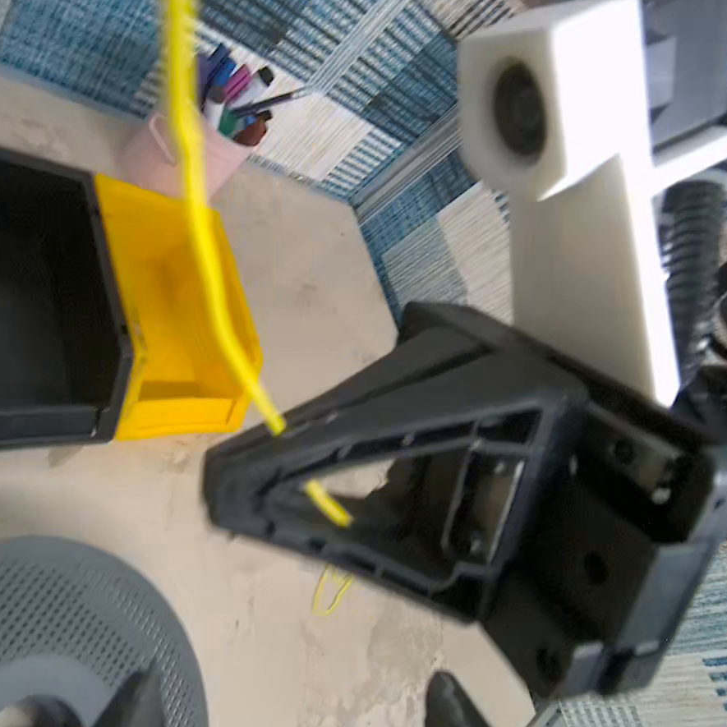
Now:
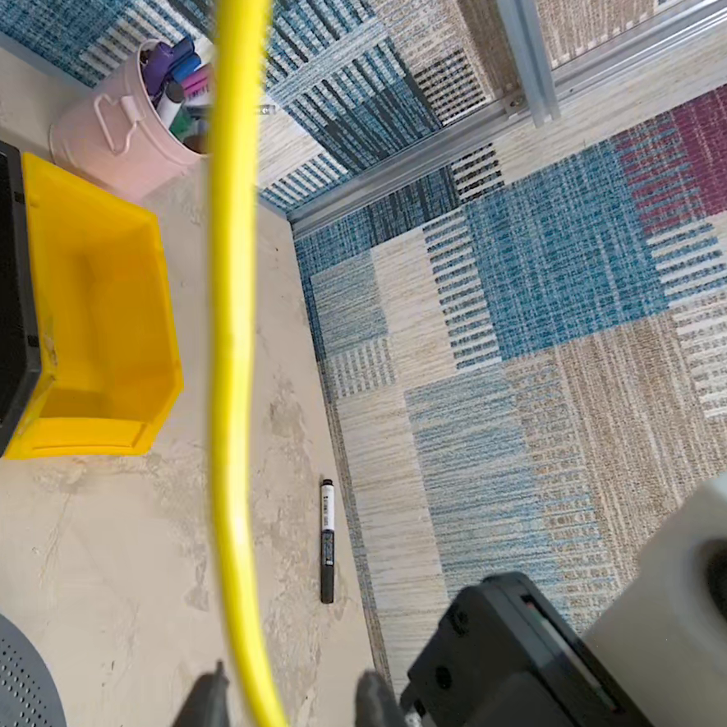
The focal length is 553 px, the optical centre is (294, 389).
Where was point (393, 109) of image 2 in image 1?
[434, 68]
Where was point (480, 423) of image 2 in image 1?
hidden
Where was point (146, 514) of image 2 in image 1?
hidden
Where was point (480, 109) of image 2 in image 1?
hidden
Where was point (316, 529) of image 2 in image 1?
hidden
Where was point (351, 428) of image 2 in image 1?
hidden
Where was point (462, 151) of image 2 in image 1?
hidden
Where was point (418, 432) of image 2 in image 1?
hidden
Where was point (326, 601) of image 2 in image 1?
hidden
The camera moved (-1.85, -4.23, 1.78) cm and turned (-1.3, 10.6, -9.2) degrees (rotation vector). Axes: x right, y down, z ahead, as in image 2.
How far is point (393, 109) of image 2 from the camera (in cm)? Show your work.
In image 1: (434, 68)
Lens distortion: small, but non-square pixels can throw off triangulation
Depth ≈ 71.6 cm
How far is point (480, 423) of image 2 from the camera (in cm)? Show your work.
In image 1: hidden, so can't triangulate
Depth ≈ 74.4 cm
